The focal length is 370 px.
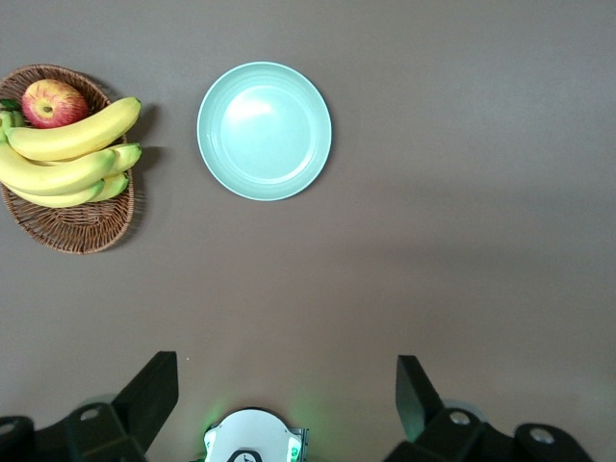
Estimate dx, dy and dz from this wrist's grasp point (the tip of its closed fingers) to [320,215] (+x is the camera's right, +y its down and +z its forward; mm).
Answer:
(26, -95, 440)

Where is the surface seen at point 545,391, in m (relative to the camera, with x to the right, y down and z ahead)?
(0.437, 0.292, 0.690)

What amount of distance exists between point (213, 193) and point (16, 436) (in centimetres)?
52.3

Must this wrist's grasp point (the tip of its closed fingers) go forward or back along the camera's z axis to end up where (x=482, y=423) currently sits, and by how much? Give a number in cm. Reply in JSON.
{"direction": "back", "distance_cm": 6.1}

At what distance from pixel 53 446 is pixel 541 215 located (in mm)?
674

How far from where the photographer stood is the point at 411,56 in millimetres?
538

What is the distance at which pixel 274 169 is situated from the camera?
57.8cm

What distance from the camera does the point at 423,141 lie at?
1.872ft

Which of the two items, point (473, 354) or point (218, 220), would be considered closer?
point (218, 220)

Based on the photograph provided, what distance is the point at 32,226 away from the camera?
585 mm

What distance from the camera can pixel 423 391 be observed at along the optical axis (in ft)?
0.394

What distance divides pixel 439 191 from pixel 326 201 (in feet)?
0.589

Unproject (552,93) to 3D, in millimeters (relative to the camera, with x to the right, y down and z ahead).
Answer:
(360, -210, 550)

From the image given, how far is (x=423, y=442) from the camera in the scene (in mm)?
90

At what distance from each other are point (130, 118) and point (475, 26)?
19.82 inches

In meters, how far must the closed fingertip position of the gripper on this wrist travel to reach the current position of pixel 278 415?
0.624

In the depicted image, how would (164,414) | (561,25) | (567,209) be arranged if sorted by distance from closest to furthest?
(164,414) < (561,25) < (567,209)

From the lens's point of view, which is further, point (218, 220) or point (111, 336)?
point (111, 336)

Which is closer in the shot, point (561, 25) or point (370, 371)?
point (561, 25)

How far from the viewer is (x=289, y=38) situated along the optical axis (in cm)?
53.3

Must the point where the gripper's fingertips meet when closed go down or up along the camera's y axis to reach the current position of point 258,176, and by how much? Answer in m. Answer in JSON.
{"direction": "up", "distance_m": 0.153}

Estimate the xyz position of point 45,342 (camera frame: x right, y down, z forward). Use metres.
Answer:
(-0.487, 0.197, 0.679)

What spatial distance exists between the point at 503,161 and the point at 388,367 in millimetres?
405

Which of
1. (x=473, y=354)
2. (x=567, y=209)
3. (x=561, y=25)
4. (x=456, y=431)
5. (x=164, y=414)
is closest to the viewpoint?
(x=456, y=431)

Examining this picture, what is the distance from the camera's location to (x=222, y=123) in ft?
1.832

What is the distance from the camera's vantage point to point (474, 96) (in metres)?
0.552

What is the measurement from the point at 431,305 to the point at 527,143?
0.301 metres
